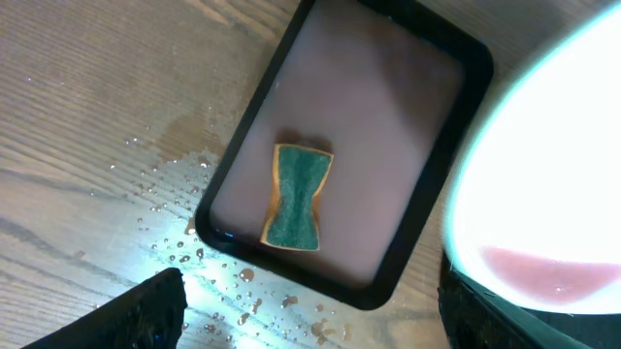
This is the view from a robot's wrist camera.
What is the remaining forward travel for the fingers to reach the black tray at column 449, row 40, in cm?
Around 27.5 centimetres forward.
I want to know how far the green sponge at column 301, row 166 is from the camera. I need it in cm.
27.8 centimetres from the camera.
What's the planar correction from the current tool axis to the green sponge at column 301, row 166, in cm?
To center the green sponge at column 301, row 166 on the tool axis, the gripper moves 1.0 centimetres left and 4.3 centimetres down.
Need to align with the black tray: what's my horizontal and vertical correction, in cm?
13.8 centimetres right and 5.5 centimetres up in the gripper's frame.
